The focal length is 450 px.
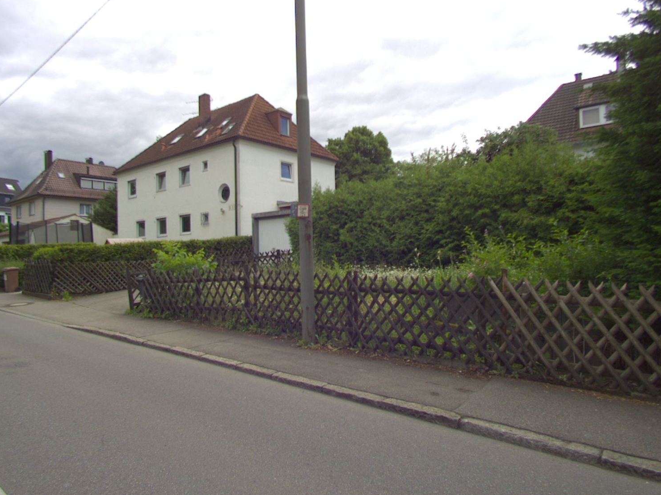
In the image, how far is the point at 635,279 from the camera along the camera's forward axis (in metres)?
5.37

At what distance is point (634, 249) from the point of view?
5054mm

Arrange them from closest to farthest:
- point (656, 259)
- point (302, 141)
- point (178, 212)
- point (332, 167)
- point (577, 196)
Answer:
point (656, 259), point (302, 141), point (577, 196), point (178, 212), point (332, 167)

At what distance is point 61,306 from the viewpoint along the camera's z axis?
484 inches

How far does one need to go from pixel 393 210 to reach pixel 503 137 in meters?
11.2

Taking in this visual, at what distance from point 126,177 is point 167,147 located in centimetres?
386

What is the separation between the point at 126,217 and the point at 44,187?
17.2 metres

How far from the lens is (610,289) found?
5.54 metres

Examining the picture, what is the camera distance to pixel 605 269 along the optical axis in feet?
19.1

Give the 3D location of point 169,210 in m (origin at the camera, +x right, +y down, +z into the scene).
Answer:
(-9.97, -2.26, 26.97)

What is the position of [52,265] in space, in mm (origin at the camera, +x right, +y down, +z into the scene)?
(-9022, 575, 13914)

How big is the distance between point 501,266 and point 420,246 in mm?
4011

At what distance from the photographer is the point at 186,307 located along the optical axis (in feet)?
28.8

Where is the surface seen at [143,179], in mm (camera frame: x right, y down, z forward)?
(-12441, -4404, 28788)

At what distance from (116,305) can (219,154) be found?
14.0 m

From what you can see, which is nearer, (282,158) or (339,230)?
(339,230)

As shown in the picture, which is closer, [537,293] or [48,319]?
[537,293]

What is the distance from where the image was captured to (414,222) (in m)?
10.4

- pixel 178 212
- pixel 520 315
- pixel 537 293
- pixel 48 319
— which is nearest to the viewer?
pixel 537 293

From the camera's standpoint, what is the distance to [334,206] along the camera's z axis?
38.2ft

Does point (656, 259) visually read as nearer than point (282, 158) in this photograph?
Yes

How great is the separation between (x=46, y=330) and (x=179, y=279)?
2.76 metres

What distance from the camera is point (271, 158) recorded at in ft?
82.0
